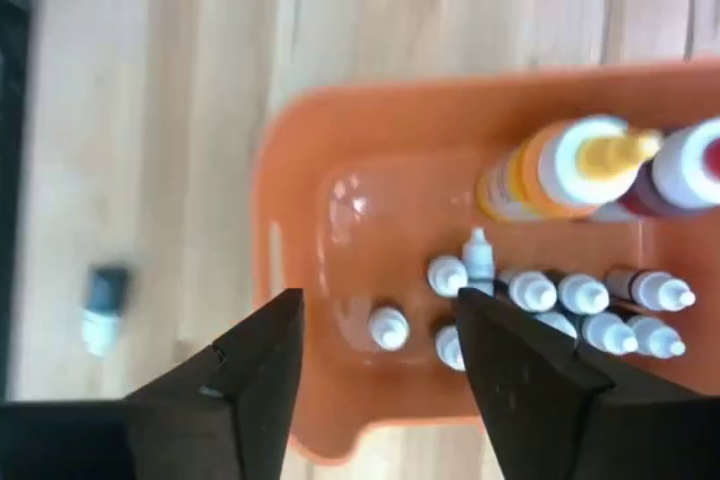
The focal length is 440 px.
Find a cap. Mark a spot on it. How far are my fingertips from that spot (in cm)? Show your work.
Where the fingertips would meet: at (391, 312), depth ≈ 10.9 cm
Cap: at (612, 155), depth ≈ 12.8 cm
Ahead = object depth - fingertip depth = 12.8 - 10.9 = 1.9 cm
Right of the fingertips ≈ 6.8 cm
Down from the fingertips ≈ -4.3 cm
Total distance = √(ahead² + right² + down²) = √(1.9² + 6.8² + (-4.3)²) = 8.3 cm
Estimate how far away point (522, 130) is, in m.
0.205
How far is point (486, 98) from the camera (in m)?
0.168
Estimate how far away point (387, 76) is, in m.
0.238
